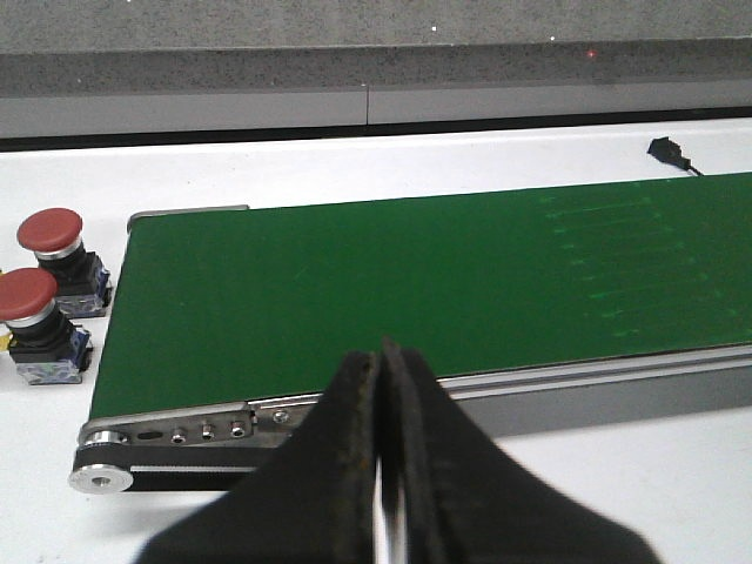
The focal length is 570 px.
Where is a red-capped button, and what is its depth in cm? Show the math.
Pixel: (51, 229)
Endpoints: (18, 230), (80, 230)
Size in the image = 80 - 18 = 62 px
True size ≈ 3.7 cm
Distance = focal length * true size / size in the image = 570 * 3.7 / 62 = 34.0 cm
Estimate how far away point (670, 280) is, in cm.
35.8
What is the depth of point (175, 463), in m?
0.272
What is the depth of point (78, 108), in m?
0.529
